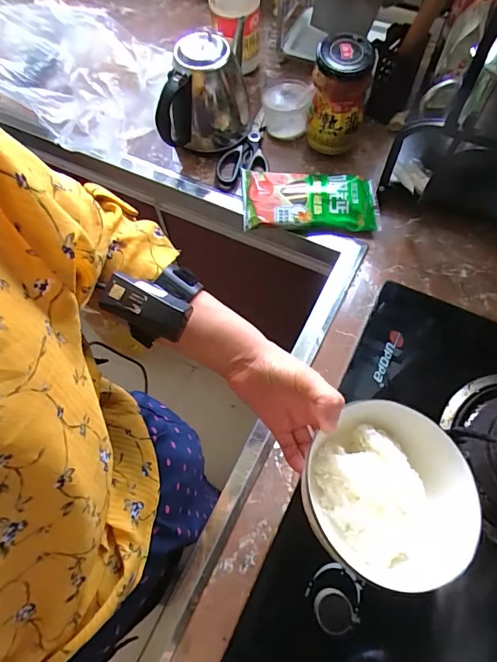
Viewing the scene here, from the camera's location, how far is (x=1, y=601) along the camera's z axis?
0.832 ft

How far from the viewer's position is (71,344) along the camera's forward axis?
0.274 m

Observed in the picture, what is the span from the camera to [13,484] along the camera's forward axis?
0.226m

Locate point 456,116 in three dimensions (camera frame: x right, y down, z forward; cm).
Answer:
(25.4, -26.2, 51.9)

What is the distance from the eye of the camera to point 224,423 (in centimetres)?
135.1

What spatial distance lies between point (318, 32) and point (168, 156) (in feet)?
1.296

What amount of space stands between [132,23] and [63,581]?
1050 millimetres

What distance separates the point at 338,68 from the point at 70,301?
1.811ft

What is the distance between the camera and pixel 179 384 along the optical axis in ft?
4.485

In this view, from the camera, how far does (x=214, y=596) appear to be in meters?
0.477

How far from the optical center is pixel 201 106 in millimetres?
717

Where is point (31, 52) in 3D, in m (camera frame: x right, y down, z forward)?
(-0.361, -0.463, 0.706)

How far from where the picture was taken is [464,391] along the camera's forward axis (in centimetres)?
54.8

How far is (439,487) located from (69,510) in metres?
0.276

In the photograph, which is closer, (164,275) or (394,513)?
(394,513)

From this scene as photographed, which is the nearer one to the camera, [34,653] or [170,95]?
[34,653]

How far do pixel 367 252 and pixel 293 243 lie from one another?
0.393ft

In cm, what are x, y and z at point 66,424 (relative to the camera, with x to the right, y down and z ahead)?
(-10.8, 5.5, 25.2)

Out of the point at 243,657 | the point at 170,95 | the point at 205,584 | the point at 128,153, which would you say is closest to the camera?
the point at 205,584

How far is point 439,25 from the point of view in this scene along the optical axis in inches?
28.96

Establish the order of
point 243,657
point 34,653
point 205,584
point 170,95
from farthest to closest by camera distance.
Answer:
point 170,95 → point 243,657 → point 205,584 → point 34,653

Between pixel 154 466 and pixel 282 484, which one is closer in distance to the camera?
pixel 154 466

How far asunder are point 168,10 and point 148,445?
3.195 ft
